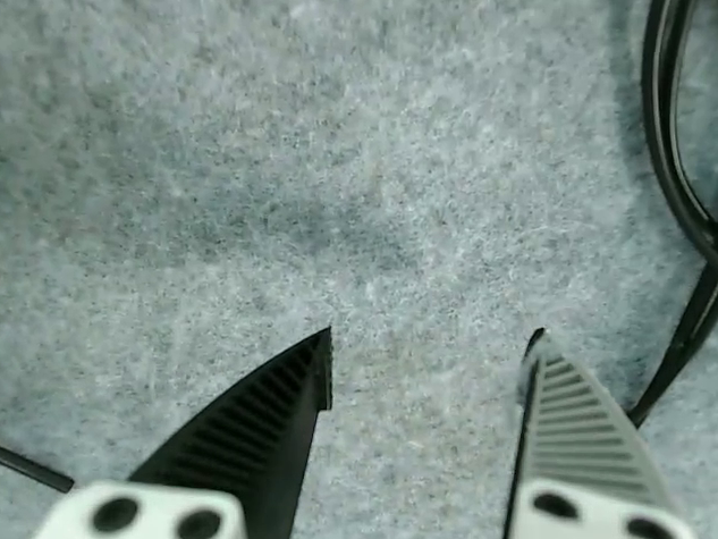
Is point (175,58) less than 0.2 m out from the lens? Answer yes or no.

yes

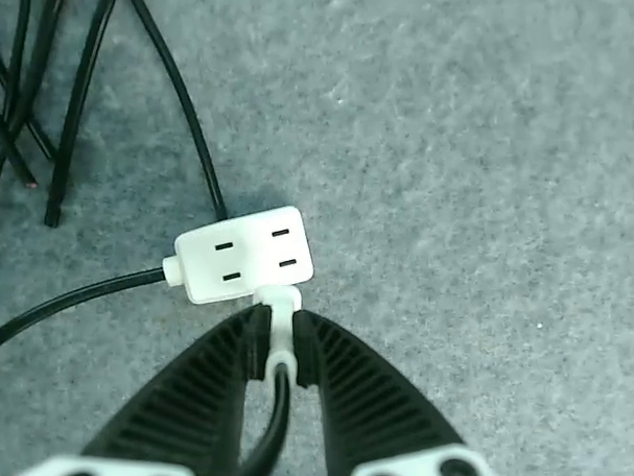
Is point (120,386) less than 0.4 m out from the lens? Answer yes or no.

yes

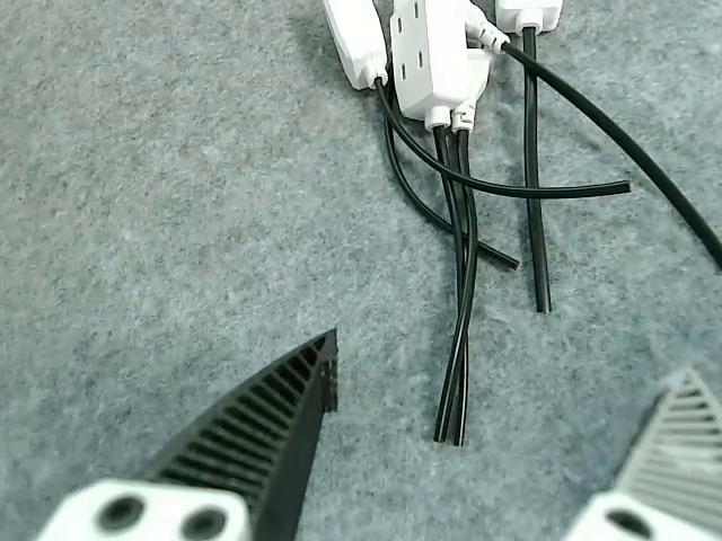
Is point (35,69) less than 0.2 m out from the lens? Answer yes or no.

no

